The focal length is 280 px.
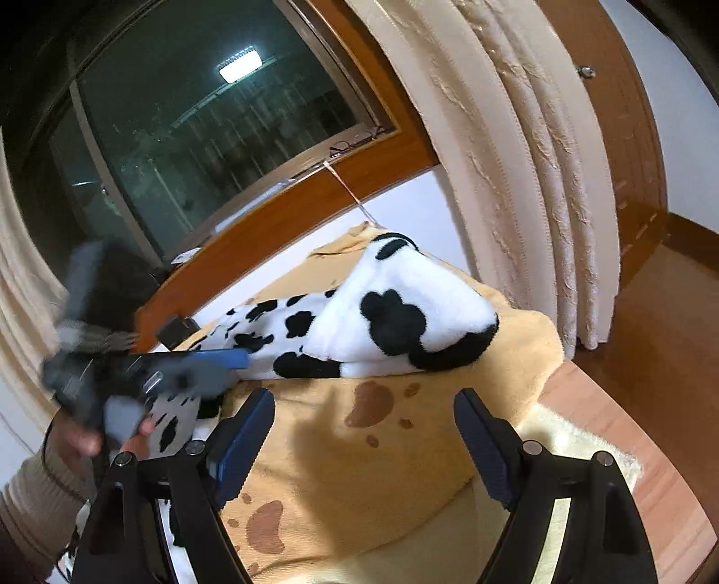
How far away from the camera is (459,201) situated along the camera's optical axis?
1.788ft

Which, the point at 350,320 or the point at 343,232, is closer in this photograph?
the point at 350,320

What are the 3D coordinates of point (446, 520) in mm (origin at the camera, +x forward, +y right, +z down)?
(97, 39, 98)

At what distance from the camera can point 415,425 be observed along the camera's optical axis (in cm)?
15.2

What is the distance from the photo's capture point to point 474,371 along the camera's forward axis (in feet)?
0.514

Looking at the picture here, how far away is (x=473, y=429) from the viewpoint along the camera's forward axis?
90 mm

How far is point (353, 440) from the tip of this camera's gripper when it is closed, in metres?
0.060

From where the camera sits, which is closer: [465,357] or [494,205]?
[465,357]

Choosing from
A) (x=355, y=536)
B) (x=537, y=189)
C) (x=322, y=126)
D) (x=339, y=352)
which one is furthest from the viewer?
(x=322, y=126)

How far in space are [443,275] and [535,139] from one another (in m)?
0.512

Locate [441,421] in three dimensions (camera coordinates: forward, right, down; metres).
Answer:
(0.145, 0.045, 0.063)

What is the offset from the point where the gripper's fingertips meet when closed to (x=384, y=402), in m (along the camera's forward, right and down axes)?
(0.050, 0.013, 0.024)

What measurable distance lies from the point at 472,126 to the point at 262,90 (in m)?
0.525

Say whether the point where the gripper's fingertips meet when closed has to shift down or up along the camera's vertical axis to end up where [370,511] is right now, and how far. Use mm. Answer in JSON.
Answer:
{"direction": "down", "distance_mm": 70}

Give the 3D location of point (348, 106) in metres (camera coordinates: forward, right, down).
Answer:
(0.560, -0.039, -0.528)

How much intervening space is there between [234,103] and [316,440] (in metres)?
0.777

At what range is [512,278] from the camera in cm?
63.0

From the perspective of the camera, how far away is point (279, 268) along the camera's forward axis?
2.028 feet

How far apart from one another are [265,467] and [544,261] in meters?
0.658

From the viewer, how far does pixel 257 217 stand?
55.0cm

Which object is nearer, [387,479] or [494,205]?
[387,479]

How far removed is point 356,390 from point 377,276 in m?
0.087

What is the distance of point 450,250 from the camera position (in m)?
0.672

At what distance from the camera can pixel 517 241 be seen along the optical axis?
54.4cm

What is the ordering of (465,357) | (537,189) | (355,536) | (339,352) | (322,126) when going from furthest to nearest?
(322,126) → (537,189) → (339,352) → (465,357) → (355,536)

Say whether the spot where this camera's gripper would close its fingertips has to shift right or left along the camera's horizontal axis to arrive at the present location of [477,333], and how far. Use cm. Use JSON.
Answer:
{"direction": "right", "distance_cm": 6.0}

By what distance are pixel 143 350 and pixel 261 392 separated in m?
0.805
